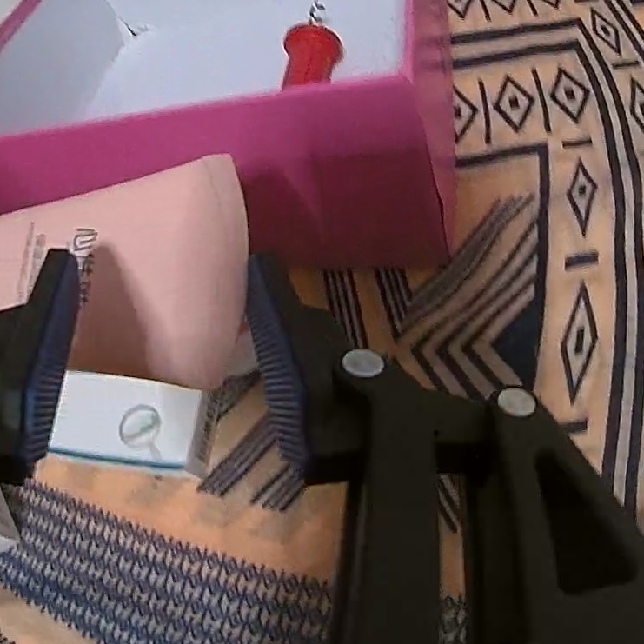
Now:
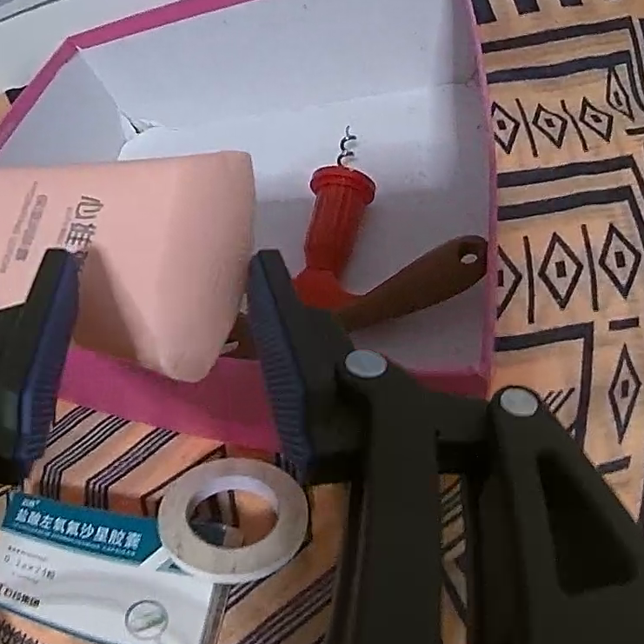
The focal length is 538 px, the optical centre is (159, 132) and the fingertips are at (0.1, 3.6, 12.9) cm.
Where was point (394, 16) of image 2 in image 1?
out of view
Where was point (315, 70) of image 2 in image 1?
out of view
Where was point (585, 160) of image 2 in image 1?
[534, 22]
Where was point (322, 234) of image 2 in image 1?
[295, 79]
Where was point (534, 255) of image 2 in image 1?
[488, 93]
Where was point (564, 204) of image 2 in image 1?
[515, 54]
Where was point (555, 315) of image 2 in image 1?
[510, 137]
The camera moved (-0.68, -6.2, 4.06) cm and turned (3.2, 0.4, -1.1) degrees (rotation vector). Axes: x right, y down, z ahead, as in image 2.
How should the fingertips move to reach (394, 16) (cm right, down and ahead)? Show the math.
Same point in image 1: out of view, so can't triangulate
Estimated depth ≈ 29.4 cm
Right of the camera ≈ 14.0 cm
Down from the camera ≈ -6.9 cm
Offset = (right, down, depth) − fingertips = (14.0, -6.9, 29.4) − (0.1, 3.6, 12.9) = (13.9, -10.5, 16.5) cm
Would the fingertips close on that exact spot? no
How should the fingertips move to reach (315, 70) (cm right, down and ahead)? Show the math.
Same point in image 1: out of view, so can't triangulate
Estimated depth ≈ 34.7 cm
Right of the camera ≈ 10.4 cm
Down from the camera ≈ -4.1 cm
Offset = (right, down, depth) − fingertips = (10.4, -4.1, 34.7) − (0.1, 3.6, 12.9) = (10.3, -7.7, 21.8) cm
Would the fingertips close on that exact spot? no
